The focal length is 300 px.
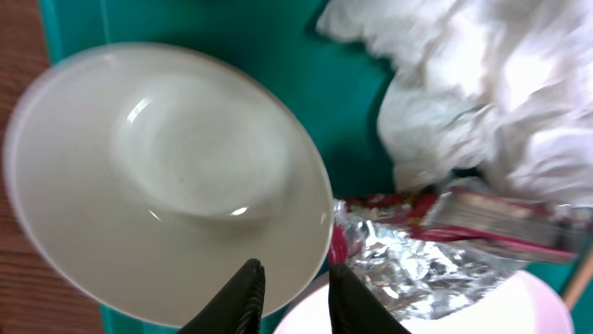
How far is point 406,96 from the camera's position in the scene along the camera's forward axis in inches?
5.14

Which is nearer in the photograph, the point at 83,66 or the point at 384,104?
the point at 83,66

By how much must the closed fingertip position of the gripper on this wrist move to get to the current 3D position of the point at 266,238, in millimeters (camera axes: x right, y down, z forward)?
(-14, 0, 49)

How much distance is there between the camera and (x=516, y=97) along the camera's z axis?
11.2cm

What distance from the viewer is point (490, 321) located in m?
0.193

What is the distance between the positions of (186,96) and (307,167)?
0.059m

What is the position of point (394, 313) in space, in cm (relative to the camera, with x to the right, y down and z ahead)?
(4.3, 6.4, 13.1)

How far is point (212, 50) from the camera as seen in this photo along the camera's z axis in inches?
5.18

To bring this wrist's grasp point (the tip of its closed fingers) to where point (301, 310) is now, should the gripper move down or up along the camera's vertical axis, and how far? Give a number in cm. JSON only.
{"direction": "down", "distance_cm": 5.1}

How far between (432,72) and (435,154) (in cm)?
3.6

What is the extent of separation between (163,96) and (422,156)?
11.4 cm

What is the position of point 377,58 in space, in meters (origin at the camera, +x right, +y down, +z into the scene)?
(0.035, -0.048, 0.132)

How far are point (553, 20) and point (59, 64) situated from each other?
18.3 cm

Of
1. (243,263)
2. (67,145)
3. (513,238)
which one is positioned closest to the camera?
(513,238)

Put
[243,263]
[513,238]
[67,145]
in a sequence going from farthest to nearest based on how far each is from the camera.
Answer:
[243,263] → [67,145] → [513,238]

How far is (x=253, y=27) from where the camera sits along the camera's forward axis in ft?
0.419

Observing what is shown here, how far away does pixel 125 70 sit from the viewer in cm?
11.5

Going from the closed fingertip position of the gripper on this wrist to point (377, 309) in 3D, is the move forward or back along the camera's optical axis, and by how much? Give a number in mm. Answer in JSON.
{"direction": "back", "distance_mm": 32}

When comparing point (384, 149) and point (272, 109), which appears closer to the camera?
point (272, 109)

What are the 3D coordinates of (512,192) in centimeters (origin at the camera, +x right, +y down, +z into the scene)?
(9.1, 1.0, 12.5)

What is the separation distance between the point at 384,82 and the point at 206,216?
0.355ft

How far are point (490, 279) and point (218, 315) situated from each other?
0.405 ft

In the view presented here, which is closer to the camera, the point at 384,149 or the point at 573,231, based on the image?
the point at 573,231

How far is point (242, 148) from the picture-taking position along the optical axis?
13.7 centimetres

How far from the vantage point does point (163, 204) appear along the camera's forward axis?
0.492ft

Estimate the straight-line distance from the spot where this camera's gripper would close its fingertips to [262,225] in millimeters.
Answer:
56

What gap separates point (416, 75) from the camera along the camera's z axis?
0.114m
